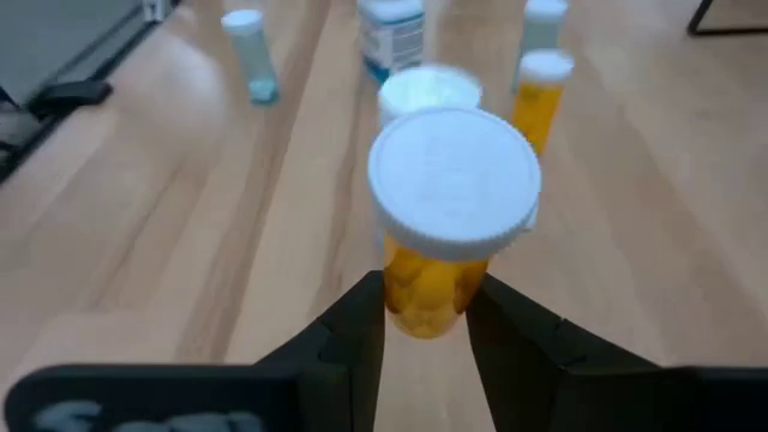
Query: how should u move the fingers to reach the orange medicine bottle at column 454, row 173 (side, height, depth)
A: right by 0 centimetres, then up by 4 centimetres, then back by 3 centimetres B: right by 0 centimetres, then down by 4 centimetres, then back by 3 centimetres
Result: A
